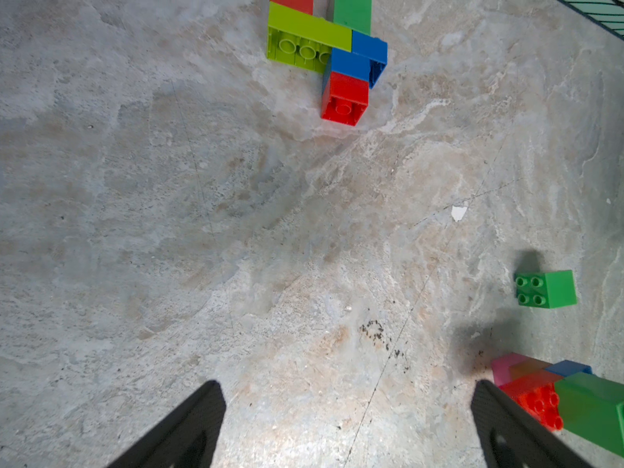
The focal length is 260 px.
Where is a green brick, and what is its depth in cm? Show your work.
Pixel: (606, 410)
Opposite edges: (593, 442), (621, 384)
Span in pixels = √((621 − 593)² + (442 − 384)²) = 64 px
Physical span ≈ 4.3 cm
Distance from the camera = focal length × physical span / span in pixels = 260 × 4.3 / 64 = 17.5 cm
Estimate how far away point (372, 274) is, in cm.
22.9
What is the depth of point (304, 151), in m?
0.22
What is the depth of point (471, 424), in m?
0.24
